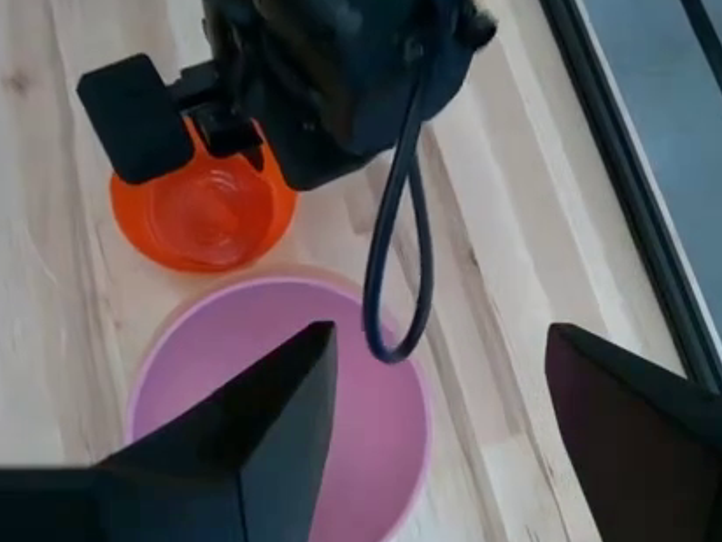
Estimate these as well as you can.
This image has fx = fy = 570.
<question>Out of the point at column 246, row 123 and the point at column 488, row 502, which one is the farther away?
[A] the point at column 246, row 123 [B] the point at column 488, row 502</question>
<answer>[B] the point at column 488, row 502</answer>
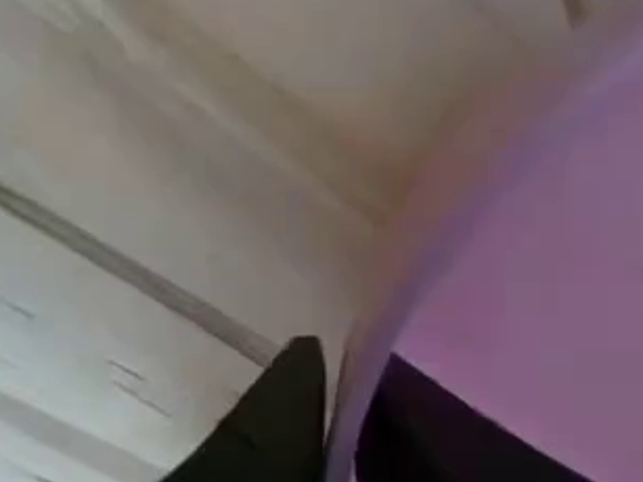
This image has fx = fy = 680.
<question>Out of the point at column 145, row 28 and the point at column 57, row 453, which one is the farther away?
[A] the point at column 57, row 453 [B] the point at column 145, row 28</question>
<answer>[A] the point at column 57, row 453</answer>
